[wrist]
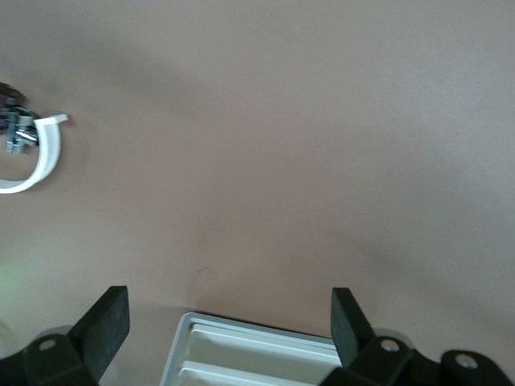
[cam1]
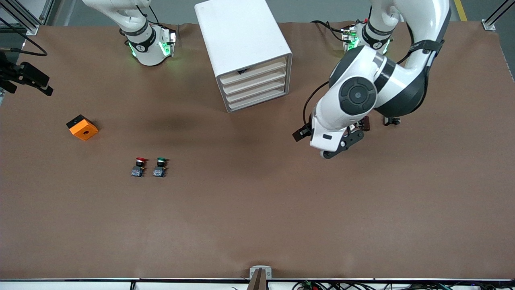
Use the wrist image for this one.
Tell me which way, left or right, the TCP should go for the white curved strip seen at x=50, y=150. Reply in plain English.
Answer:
To grasp the white curved strip seen at x=50, y=150, the jaws have to slide left.
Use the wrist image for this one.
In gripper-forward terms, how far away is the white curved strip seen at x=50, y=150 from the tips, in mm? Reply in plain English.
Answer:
Ignoring sideways offset, the white curved strip seen at x=50, y=150 is ahead of the fingertips along the gripper's axis by 263 millimetres.
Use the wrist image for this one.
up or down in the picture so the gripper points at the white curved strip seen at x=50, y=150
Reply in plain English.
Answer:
For pointing at the white curved strip seen at x=50, y=150, the required shift in the wrist image is up.
